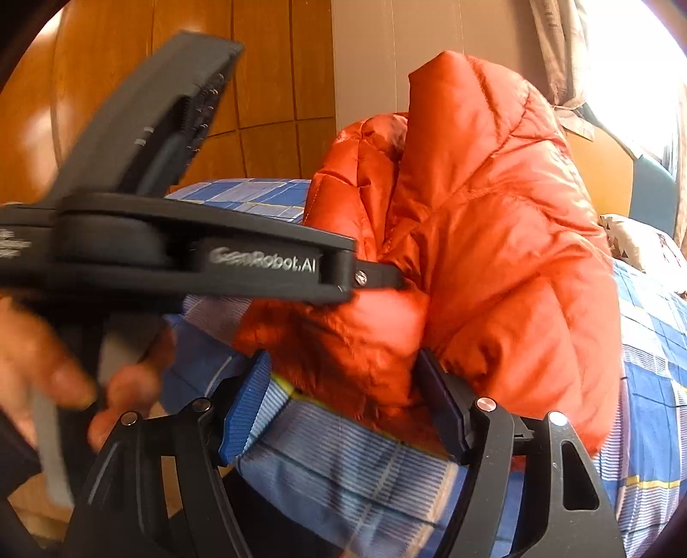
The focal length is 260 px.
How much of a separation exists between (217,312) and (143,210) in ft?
0.753

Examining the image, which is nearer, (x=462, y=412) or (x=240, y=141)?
(x=462, y=412)

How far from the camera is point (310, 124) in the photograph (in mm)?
1291

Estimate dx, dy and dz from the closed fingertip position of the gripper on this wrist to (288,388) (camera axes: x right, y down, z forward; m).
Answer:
(-0.040, 0.036, 0.047)

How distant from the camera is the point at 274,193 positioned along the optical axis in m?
0.565

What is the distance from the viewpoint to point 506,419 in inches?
2.59

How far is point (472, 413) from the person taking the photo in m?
0.075

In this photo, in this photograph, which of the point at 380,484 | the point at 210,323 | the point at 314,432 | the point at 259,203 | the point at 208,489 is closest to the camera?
the point at 208,489

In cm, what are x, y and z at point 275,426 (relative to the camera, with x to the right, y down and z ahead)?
(-4.5, 9.2, 15.6)

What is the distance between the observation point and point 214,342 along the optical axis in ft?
0.710

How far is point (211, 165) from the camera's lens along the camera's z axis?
933 mm

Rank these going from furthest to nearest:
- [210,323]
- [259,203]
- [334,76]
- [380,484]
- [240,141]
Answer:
[334,76] → [240,141] → [259,203] → [210,323] → [380,484]

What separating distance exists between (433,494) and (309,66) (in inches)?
65.77

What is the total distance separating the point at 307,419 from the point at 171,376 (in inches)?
5.01

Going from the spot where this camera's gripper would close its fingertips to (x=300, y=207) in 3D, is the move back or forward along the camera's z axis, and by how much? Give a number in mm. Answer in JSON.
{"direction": "forward", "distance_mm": 347}

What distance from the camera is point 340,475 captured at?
128mm

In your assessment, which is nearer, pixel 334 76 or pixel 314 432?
pixel 314 432

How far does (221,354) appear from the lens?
20.6 centimetres

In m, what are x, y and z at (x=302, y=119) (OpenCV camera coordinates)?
(-0.225, -0.906, 1.229)

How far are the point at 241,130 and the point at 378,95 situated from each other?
0.810 meters

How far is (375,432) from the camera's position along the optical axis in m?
0.148

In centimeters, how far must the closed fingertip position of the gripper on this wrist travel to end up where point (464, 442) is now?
7.4

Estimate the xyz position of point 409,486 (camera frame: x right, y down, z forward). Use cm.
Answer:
(3.8, 11.6, 11.9)

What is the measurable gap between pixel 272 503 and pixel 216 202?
0.634 m

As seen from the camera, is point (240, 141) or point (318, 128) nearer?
point (240, 141)

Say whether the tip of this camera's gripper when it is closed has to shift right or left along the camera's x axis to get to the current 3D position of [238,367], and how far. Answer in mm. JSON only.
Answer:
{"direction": "left", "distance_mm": 85}

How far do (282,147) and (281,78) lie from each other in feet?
1.256
